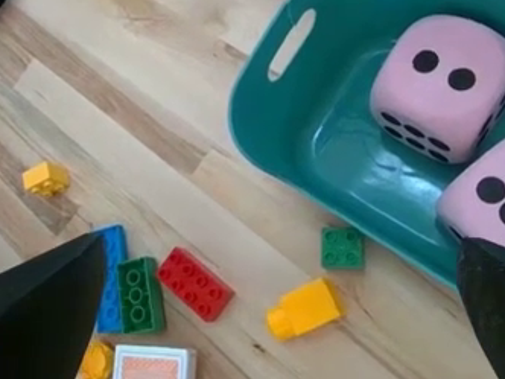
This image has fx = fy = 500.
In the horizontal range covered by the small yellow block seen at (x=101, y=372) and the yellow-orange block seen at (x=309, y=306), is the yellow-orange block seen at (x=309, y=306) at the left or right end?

right

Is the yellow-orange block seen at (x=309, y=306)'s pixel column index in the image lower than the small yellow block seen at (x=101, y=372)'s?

no

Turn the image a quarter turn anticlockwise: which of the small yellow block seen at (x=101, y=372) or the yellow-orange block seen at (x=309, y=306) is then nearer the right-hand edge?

the small yellow block

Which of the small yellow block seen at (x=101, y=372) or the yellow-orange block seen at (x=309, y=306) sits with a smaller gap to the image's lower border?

the small yellow block

